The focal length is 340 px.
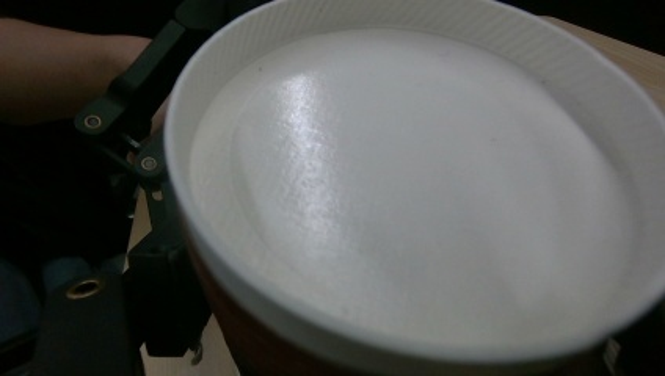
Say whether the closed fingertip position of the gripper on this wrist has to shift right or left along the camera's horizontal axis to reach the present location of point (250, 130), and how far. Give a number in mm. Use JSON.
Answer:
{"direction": "left", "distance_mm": 29}

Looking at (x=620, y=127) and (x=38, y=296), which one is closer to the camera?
(x=620, y=127)

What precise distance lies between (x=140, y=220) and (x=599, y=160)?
0.341m

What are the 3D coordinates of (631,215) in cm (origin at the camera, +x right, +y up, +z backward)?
(7.0, -0.7, -7.9)

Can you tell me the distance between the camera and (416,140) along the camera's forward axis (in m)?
0.089

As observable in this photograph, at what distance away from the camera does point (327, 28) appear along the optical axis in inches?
4.31

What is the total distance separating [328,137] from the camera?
0.087 meters

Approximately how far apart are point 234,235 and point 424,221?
4.1 centimetres

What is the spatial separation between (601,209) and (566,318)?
3.2 centimetres

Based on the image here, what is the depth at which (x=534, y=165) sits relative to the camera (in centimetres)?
8.7

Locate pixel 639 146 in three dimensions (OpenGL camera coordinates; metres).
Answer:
(0.078, 0.010, -0.085)

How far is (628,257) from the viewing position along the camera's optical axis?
73 mm

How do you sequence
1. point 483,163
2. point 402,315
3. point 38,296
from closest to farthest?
point 402,315, point 483,163, point 38,296

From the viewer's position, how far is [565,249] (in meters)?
0.075

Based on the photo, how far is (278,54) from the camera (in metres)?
0.099

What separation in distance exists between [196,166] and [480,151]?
70 mm

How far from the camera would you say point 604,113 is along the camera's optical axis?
0.303 ft

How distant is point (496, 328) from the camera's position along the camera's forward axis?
0.209ft

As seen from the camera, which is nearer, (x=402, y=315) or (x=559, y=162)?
(x=402, y=315)

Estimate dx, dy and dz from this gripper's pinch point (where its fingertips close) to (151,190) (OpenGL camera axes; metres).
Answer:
(-0.077, 0.006, -0.015)

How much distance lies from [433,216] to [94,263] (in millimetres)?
363

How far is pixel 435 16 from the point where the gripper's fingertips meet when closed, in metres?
0.069

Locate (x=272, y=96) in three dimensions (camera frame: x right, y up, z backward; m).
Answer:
(-0.016, 0.024, -0.091)

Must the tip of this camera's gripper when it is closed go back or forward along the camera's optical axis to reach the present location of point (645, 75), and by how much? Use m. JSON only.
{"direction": "forward", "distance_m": 0.253}

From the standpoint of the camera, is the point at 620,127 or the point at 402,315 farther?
the point at 620,127

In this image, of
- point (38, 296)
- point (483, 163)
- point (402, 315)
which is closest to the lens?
point (402, 315)

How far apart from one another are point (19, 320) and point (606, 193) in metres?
0.341
